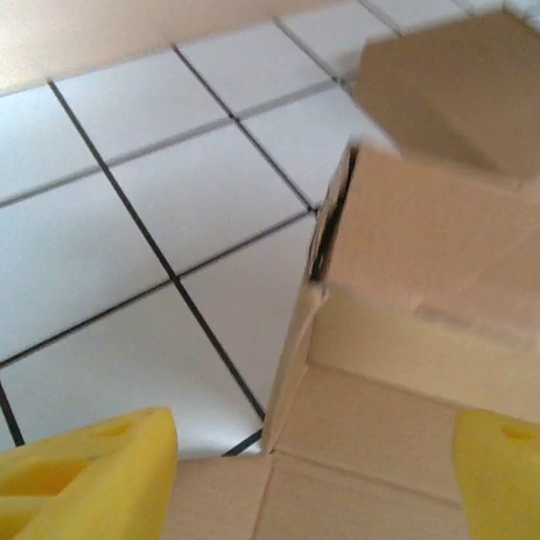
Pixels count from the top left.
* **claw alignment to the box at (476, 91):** right: 113 millimeters / up: 38 millimeters
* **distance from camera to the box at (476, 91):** 314 millimeters
